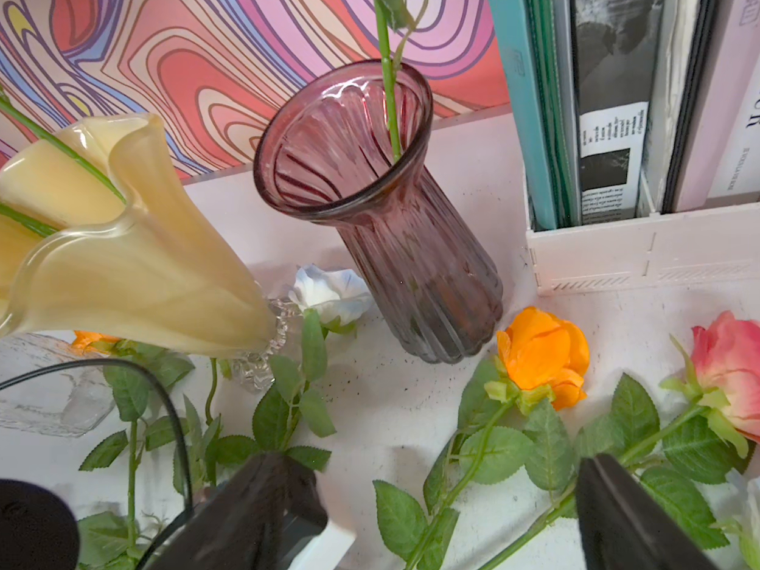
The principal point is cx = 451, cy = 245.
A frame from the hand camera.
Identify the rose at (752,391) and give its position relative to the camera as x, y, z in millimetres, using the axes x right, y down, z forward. (187, 81, 242)
